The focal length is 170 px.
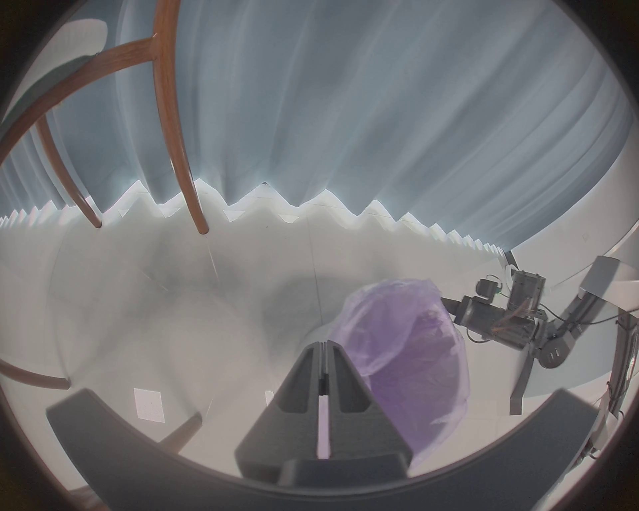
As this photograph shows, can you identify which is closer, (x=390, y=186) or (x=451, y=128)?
(x=451, y=128)

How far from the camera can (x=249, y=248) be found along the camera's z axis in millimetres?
418

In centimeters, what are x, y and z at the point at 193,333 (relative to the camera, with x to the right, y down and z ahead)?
(-25.6, 15.9, 28.7)

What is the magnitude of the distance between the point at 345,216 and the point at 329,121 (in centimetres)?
34.7

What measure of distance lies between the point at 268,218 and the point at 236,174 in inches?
6.03

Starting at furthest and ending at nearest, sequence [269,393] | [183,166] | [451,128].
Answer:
1. [451,128]
2. [269,393]
3. [183,166]

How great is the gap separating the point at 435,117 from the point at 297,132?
12.67 inches

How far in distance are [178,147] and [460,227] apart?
1.145 meters

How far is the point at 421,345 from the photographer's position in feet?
0.697

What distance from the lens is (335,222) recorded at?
562mm

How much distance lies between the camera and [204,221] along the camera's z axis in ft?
1.184

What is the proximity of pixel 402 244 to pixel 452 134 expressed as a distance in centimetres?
42.5

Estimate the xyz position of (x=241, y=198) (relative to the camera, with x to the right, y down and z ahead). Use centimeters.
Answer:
(-20.9, -15.7, 43.1)

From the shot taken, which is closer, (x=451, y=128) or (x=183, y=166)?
(x=183, y=166)

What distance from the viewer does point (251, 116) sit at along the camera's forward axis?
26.2 cm

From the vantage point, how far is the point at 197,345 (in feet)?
0.914

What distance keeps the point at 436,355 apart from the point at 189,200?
49.9 centimetres

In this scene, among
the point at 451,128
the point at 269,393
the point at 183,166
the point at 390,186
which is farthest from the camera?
the point at 390,186

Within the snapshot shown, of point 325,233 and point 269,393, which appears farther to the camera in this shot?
point 325,233

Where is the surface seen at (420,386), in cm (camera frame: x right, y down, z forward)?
(14.8, 18.9, 19.0)

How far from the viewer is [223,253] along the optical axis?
0.387m

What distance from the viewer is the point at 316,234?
0.512m

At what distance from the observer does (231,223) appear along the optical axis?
1.408ft
